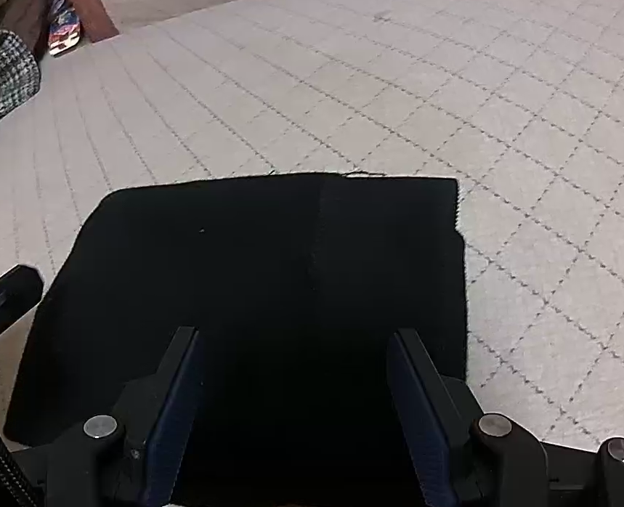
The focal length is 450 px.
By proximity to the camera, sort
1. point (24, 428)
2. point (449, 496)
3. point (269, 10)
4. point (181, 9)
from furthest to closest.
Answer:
point (181, 9) > point (269, 10) > point (24, 428) > point (449, 496)

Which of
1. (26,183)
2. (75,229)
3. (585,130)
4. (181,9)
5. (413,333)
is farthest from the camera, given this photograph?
(181,9)

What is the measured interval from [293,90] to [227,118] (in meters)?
0.06

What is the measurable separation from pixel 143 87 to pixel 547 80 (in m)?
0.37

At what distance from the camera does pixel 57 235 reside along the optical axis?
1.017 ft

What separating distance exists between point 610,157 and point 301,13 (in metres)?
0.33

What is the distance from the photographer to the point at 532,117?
0.792ft

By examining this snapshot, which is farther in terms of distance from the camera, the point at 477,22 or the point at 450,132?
the point at 477,22

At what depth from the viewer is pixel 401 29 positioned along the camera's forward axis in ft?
1.10

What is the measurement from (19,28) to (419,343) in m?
0.76

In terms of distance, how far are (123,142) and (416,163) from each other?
0.26 meters

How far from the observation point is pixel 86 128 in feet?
1.31

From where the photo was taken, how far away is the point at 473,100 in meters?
0.26

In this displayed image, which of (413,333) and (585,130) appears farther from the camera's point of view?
(585,130)

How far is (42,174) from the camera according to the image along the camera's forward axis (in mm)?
374

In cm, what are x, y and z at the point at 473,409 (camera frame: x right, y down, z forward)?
(3.4, 3.3, 8.6)

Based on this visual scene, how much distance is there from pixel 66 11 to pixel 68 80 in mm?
230

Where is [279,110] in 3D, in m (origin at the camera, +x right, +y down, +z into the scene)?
(-0.024, -0.105, 0.317)

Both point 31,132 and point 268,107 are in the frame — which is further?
point 31,132

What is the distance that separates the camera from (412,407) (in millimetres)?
96

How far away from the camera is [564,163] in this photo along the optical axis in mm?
216

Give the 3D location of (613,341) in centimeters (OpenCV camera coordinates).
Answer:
(12.9, 4.0, 15.7)

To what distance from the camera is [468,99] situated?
0.27m
